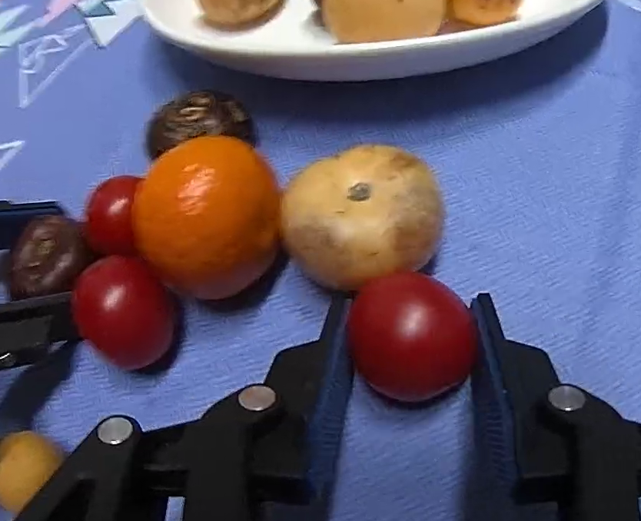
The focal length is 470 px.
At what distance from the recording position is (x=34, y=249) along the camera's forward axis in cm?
14.6

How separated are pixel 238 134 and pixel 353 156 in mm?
54

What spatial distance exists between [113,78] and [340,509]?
22.8 centimetres

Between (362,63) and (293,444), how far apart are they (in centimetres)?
11.7

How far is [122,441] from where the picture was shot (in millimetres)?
74

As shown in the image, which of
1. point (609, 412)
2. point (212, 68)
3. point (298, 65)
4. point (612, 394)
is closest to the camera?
point (609, 412)

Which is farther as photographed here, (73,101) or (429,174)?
(73,101)

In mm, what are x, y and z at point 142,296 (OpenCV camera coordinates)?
(-49, 11, 124)

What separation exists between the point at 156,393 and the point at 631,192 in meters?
0.166

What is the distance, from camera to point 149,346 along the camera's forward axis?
125 millimetres

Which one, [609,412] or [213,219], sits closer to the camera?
[609,412]

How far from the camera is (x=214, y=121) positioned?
159 mm

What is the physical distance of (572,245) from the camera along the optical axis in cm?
13.0

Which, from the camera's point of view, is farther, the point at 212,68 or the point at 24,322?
the point at 212,68

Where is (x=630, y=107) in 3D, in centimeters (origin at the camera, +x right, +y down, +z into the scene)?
(12.2, -5.9, 15.0)

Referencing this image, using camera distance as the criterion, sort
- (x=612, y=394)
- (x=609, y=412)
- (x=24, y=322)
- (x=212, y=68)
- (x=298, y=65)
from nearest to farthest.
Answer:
(x=609, y=412) < (x=612, y=394) < (x=24, y=322) < (x=298, y=65) < (x=212, y=68)

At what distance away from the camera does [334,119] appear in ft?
0.577

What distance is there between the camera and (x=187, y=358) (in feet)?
0.454

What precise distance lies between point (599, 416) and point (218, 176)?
0.330ft

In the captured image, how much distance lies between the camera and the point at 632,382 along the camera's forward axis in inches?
4.14

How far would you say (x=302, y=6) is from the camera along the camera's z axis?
0.208 meters

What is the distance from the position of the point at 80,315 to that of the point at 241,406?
0.070 metres

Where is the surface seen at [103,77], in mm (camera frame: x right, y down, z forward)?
(-125, -94, 229)
